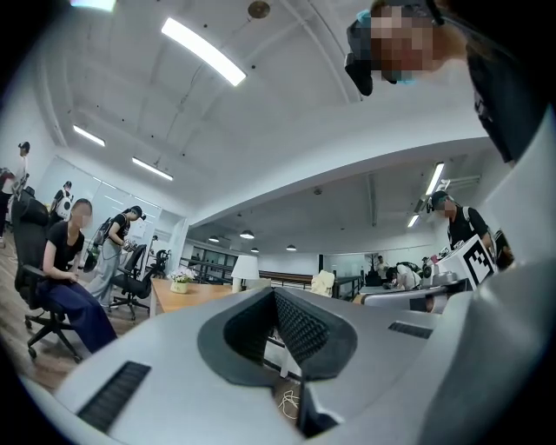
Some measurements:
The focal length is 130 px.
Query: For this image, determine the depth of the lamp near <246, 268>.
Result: 2.9 feet, roughly.
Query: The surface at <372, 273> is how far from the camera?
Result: 10.9 feet or so.
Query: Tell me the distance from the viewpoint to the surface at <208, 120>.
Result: About 7.2 feet from the camera.
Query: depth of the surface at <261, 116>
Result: It's 7.0 feet away.
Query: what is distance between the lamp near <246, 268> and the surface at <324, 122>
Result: It comes to 7.7 feet.
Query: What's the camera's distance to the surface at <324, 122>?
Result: About 5.7 feet.
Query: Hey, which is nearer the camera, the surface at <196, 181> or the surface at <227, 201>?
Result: The surface at <227, 201> sits closer.
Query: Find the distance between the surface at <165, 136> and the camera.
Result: Somewhere near 7.9 feet.
